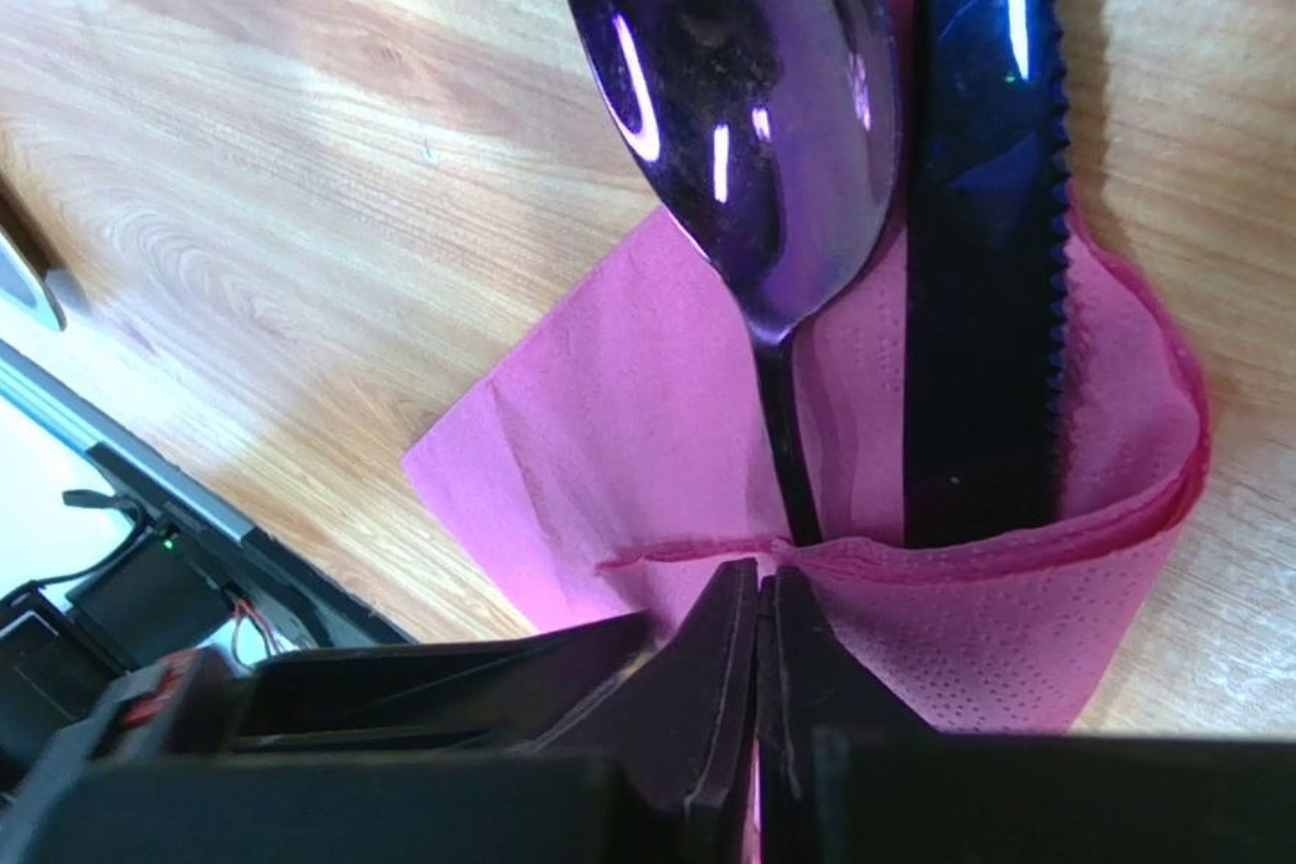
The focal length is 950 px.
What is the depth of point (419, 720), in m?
0.186
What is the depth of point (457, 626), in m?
0.327
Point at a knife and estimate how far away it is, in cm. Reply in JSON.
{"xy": [988, 177], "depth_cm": 8.9}
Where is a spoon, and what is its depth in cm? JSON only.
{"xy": [733, 37], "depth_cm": 9.0}
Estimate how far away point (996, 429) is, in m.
0.108
